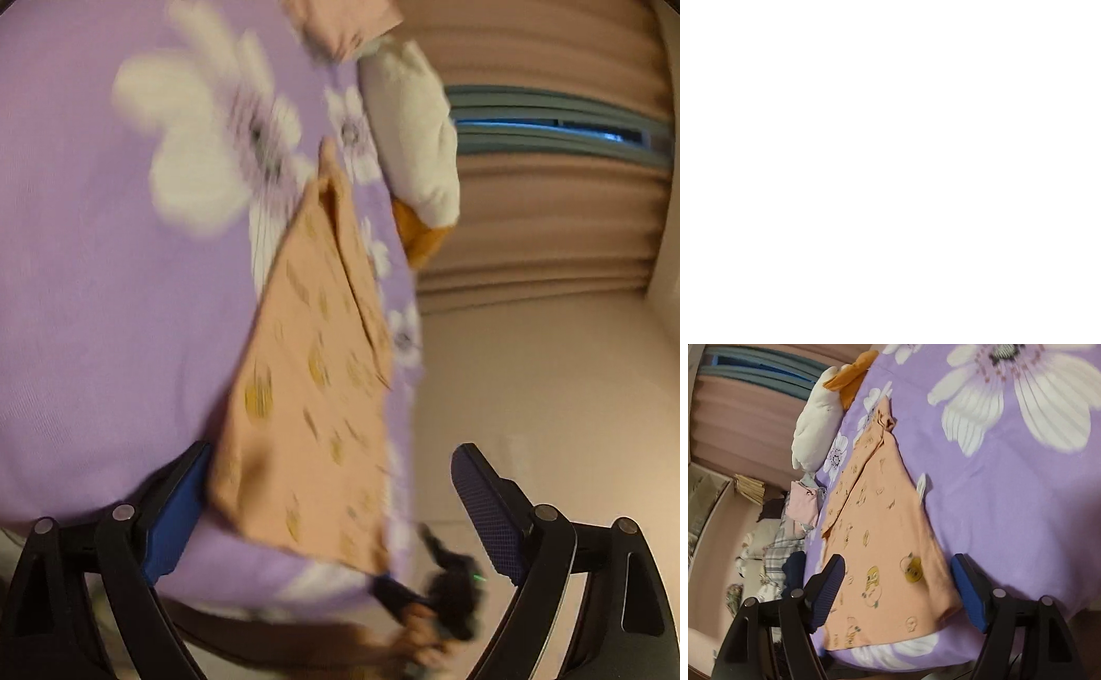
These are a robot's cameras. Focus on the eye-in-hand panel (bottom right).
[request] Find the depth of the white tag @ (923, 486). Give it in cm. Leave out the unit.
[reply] 15.8
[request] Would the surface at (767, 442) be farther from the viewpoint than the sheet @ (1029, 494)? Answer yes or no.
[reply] yes
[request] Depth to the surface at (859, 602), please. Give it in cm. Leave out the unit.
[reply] 21.1
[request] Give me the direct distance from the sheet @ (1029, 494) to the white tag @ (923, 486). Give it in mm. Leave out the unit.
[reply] 94
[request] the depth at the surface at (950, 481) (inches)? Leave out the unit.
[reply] 5.5
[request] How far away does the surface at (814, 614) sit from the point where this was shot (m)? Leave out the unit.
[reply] 0.066
